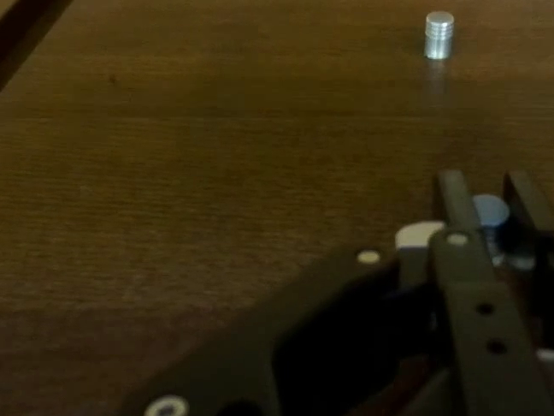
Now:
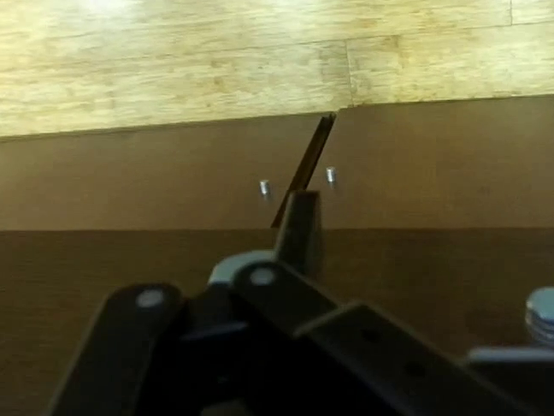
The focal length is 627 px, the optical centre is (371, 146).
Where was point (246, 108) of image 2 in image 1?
out of view
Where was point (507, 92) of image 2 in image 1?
out of view
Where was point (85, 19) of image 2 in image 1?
out of view
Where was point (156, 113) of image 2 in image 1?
out of view
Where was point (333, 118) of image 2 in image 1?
out of view
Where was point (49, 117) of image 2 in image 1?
out of view
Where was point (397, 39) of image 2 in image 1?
out of view
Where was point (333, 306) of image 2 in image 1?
on the gripper
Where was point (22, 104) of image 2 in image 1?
out of view
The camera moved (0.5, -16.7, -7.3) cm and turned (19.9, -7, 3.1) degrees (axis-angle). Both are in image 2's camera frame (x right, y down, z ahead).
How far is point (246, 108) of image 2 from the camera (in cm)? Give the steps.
Same point in image 1: out of view, so can't triangulate
Depth by eye ≈ 123.5 cm
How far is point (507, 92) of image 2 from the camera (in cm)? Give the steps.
Same point in image 1: out of view, so can't triangulate
Depth by eye ≈ 119.7 cm
